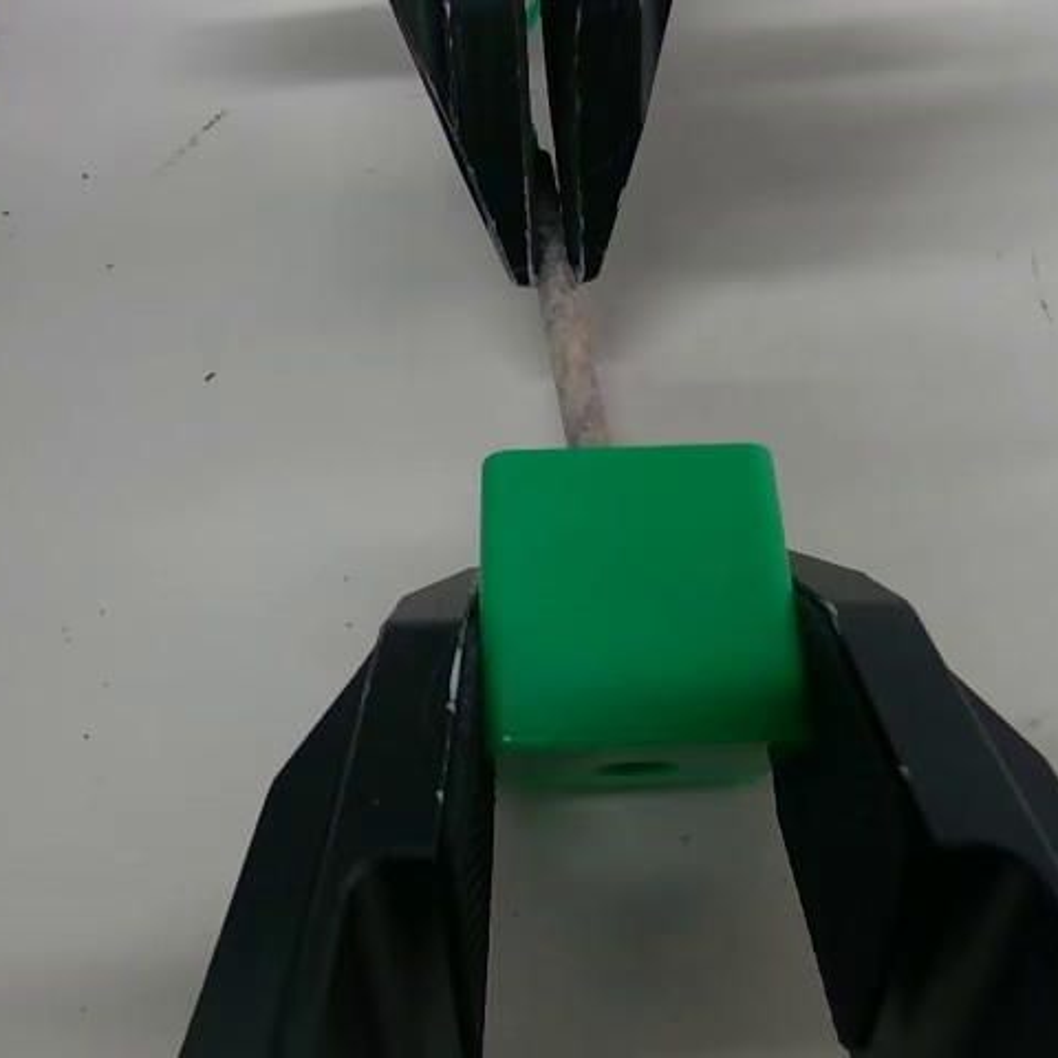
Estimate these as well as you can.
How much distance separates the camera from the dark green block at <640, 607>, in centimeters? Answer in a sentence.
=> In camera coordinates, the dark green block at <640, 607> has a depth of 7.5 centimeters.
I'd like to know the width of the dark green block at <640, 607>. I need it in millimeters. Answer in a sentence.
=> The dark green block at <640, 607> measures 27 millimeters across.
